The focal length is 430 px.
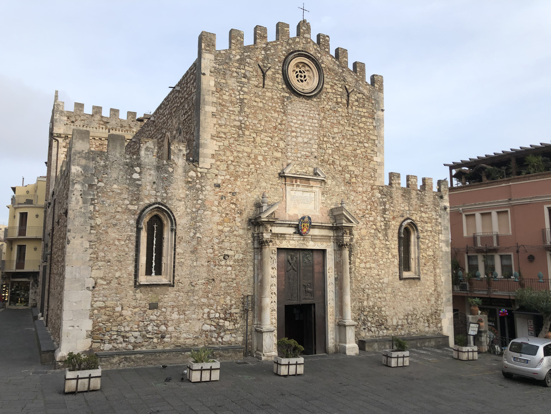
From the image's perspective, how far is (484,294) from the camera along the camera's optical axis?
24844 mm

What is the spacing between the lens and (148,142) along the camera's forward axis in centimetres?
1259

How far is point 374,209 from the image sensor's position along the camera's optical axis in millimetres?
16406

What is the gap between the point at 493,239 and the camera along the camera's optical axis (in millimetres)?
25062

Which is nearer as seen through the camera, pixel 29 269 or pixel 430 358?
pixel 430 358

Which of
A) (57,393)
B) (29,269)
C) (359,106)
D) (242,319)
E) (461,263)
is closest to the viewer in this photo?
(57,393)

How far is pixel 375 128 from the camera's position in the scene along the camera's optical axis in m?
17.0

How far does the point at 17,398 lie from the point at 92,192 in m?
5.23

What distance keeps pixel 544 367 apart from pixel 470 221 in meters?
15.7

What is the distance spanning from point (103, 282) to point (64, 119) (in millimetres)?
17716

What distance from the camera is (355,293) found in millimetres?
15453

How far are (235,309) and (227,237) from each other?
2228mm

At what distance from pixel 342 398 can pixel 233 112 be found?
9116 mm

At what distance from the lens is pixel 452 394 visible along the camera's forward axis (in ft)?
34.6

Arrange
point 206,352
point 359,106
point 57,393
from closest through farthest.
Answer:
1. point 57,393
2. point 206,352
3. point 359,106

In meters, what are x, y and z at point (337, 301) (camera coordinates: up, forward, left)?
(-3.29, 14.99, -2.15)

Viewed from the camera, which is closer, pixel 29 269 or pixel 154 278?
pixel 154 278

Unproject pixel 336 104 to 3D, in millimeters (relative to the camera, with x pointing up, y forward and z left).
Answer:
(3869, 16234, -2294)

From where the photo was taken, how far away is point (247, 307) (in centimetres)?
1344

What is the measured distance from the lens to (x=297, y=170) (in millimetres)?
15023

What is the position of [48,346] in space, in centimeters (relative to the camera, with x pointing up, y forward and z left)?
(-397, 1228, 646)

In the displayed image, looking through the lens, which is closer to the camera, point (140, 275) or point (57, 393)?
point (57, 393)

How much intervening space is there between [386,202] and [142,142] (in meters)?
9.35
